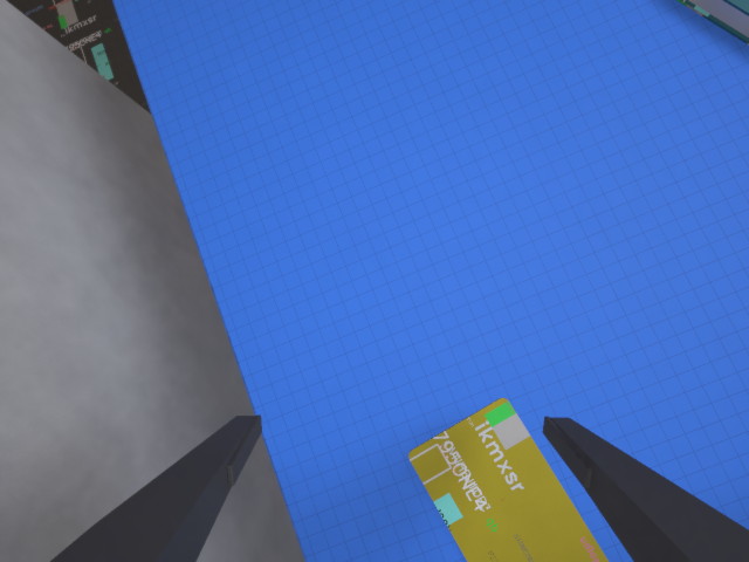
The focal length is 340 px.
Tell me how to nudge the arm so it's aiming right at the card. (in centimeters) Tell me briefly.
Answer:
4.7cm to the right and 4.7cm down.
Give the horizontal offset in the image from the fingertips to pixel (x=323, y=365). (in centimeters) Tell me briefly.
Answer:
3.6cm to the left, more or less.
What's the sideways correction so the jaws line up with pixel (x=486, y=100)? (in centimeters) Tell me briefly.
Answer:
Looks like 4.6cm to the right.
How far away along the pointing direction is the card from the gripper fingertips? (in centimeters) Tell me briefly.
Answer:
About 1.8cm.
